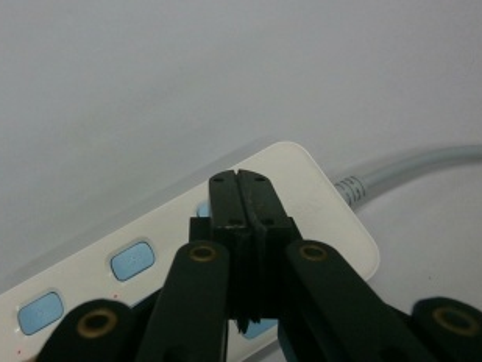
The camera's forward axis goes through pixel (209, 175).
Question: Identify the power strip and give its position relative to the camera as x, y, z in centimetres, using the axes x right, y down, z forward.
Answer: (-3.9, 4.0, 14.2)

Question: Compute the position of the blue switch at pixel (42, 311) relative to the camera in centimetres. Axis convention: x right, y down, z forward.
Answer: (-6.8, 5.6, 13.7)

